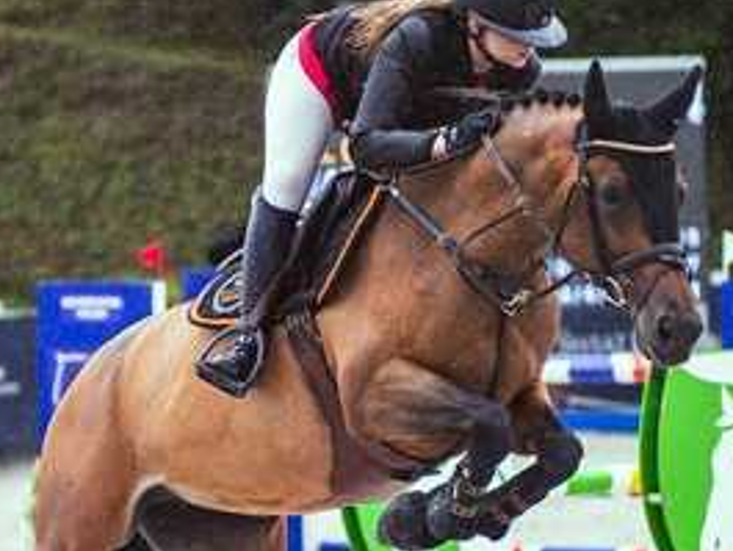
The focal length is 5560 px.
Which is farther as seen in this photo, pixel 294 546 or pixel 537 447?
pixel 294 546

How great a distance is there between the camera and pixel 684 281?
10703mm

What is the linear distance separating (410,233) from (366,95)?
390 mm

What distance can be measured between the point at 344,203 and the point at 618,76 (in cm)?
1746

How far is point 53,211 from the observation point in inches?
1873

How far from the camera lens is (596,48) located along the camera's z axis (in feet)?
175

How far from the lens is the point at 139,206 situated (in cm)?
4804

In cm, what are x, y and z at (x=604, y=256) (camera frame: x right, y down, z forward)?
(46, -4, 1086)

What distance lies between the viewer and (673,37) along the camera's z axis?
52.1 meters

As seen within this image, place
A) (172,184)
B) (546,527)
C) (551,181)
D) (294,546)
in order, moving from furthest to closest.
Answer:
(172,184), (546,527), (294,546), (551,181)

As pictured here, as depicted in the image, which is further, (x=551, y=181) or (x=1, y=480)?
(x=1, y=480)

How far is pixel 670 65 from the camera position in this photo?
2904 centimetres

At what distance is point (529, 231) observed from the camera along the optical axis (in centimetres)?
1126

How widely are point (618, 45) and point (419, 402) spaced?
42116 mm

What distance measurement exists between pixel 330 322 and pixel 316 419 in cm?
22

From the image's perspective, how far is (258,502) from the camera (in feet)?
39.4

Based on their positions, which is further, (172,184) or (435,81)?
(172,184)

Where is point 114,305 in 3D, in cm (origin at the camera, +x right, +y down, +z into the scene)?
(-98, 12, 2156)

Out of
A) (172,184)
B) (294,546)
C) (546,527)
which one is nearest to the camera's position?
(294,546)

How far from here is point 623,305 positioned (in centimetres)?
1080

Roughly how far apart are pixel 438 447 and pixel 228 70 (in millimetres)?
41396

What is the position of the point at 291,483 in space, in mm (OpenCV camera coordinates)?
(-159, 442, 11844)

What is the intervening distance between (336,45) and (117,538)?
135 centimetres
